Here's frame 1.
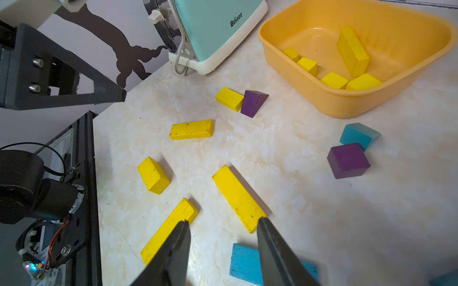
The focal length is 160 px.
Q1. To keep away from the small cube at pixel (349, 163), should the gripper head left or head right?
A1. Left.

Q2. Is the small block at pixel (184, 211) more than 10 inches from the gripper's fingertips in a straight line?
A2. No.

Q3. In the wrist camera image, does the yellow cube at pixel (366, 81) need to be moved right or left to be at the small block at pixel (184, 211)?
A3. Left.

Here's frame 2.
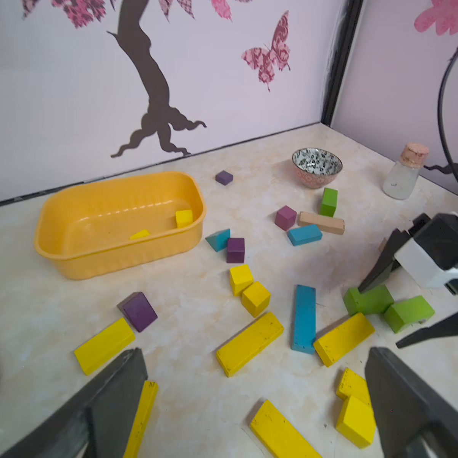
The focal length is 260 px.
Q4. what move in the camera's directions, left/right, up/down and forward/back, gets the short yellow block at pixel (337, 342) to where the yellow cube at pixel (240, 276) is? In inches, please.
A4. Left by 5.0 inches; up by 2.7 inches; forward by 2.2 inches.

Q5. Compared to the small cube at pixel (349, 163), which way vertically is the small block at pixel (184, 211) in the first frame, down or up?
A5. Down.

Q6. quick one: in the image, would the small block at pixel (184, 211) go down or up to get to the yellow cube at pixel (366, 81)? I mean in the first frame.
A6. Up.

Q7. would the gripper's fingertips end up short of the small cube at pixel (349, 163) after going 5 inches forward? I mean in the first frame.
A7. No.

